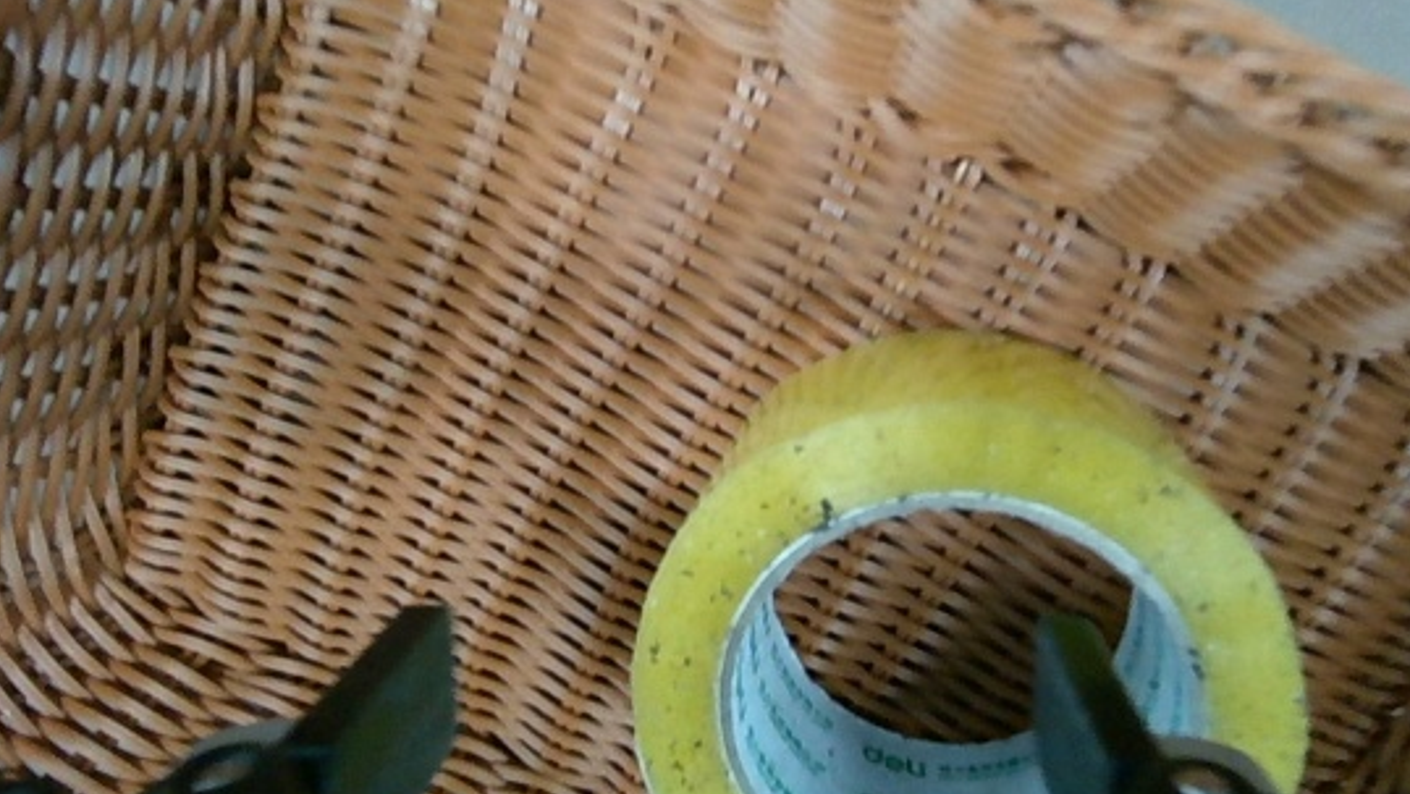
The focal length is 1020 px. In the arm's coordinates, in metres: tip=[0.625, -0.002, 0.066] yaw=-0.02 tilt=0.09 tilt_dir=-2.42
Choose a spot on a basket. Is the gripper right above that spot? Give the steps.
Basket: pixel (483, 69)
Where the gripper would land: (752, 648)
Error right in the picture ≈ -0.059 m
Error up in the picture ≈ 0.101 m
Picture right, in the arm's axes = (cos(yaw), sin(yaw)) = (cos(-0.02), sin(-0.02)) = (1.000, -0.020)
Picture up, in the arm's axes = (-sin(yaw), cos(yaw)) = (0.020, 1.000)
Move = error right × picture right + error up × picture up = -0.059 × (1.000, -0.020) + 0.101 × (0.020, 1.000) = (-0.057, 0.102) m
New position = tip + move = (0.625, -0.002) + (-0.057, 0.102) = (0.568, 0.100) m
Distance to move = √((-0.057)² + 0.102²) = 0.117 m
Lined up (within 0.02 m)? 0.117 ≥ 0.02, so no
